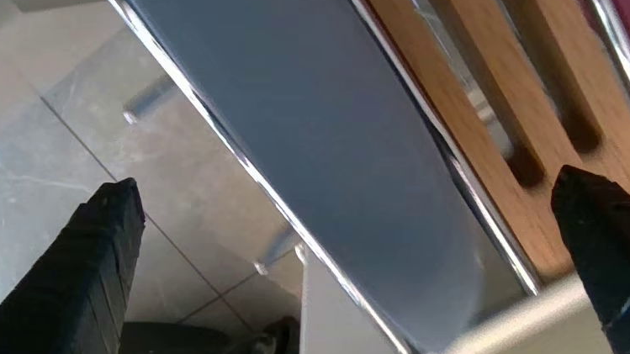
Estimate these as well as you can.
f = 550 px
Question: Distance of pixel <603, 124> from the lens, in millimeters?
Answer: Around 163 mm

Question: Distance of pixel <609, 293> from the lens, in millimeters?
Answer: Around 99 mm

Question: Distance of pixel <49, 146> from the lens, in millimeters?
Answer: Around 749 mm

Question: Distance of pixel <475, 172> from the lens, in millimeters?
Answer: Around 160 mm

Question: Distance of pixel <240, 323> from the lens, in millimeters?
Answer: Around 831 mm

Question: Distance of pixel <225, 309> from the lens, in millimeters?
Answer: Around 823 mm

